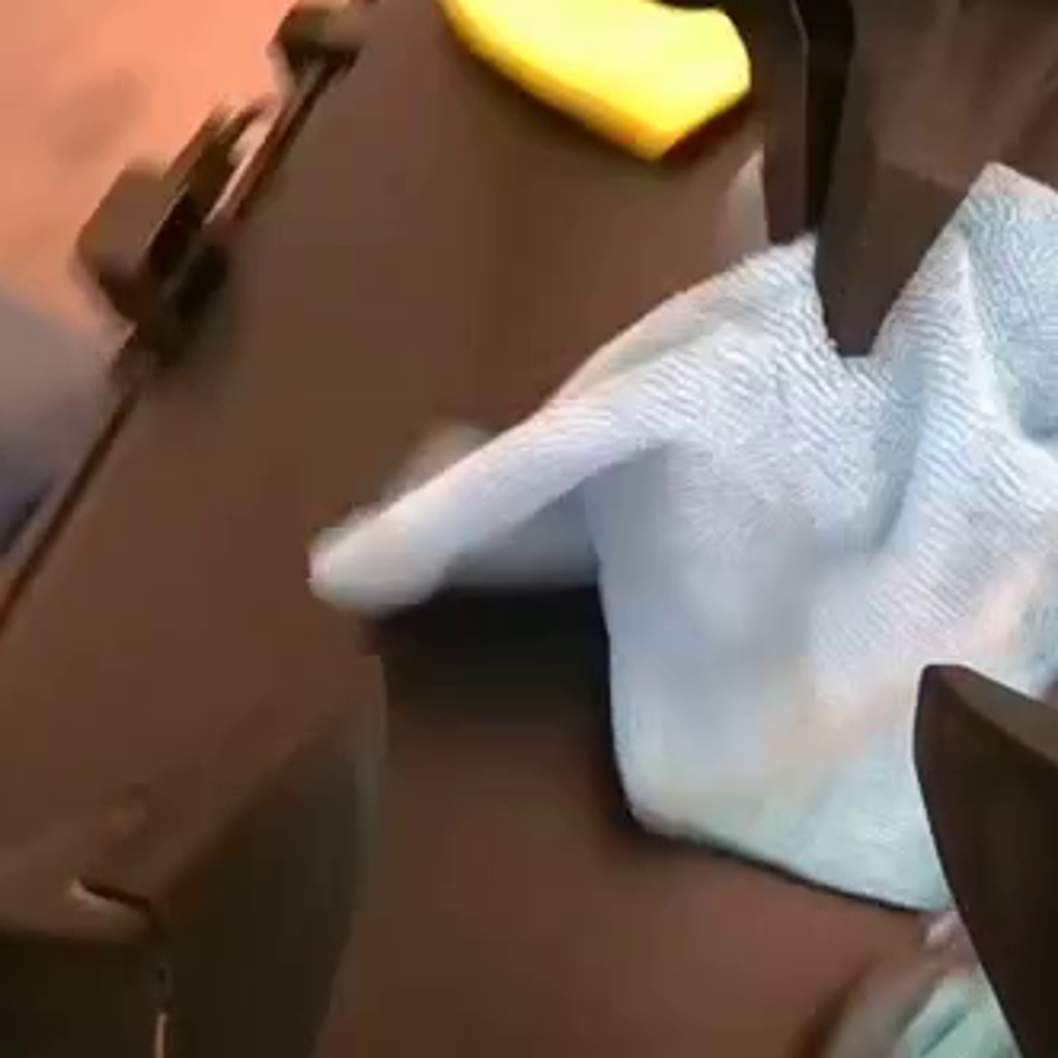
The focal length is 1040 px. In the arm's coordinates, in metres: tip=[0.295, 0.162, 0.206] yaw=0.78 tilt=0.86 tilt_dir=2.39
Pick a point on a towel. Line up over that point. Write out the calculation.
Towel: pixel (826, 513)
Going straight down, the gripper lands at: (628, 937)
Offset right in the picture ≈ 0.041 m
Offset up in the picture ≈ 0.068 m
Picture right, in the arm's axes = (cos(yaw), sin(yaw)) = (cos(0.78), sin(0.78)) = (0.711, 0.703)
Picture up, in the arm's axes = (-sin(yaw), cos(yaw)) = (-0.703, 0.711)
Move = offset right × picture right + offset up × picture up = 0.041 × (0.711, 0.703) + 0.068 × (-0.703, 0.711) = (-0.019, 0.077) m
Target = tip + move = (0.295, 0.162) + (-0.019, 0.077) = (0.276, 0.239) m
Length of the move = √((-0.019)² + 0.077²) = 0.079 m
Lined up before the move (within 0.02 m)? 0.079 ≥ 0.02, so no
